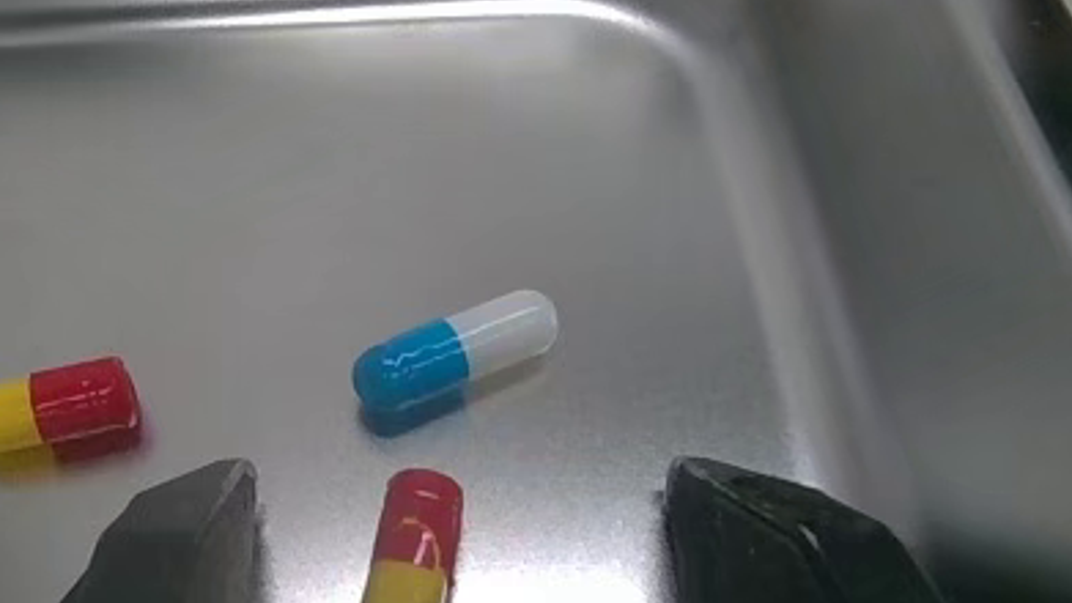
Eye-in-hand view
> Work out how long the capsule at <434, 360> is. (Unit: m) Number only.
0.023
